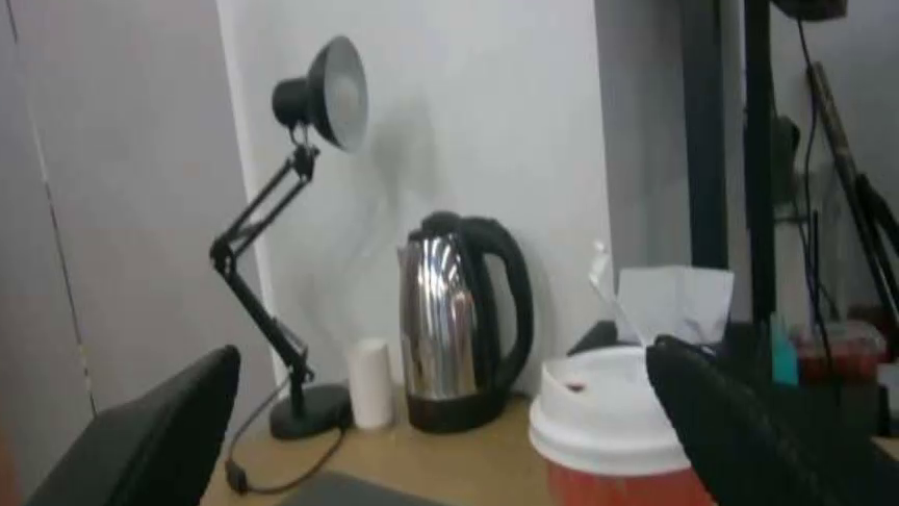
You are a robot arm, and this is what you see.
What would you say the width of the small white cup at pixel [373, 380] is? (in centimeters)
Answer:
About 7.1cm.
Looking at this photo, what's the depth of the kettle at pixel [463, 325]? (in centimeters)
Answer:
About 72.2cm.
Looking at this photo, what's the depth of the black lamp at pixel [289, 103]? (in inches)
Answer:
About 28.9in.
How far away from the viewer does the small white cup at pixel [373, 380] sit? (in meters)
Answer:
About 0.772m.
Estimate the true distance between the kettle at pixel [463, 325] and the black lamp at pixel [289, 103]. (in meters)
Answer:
About 0.350m.
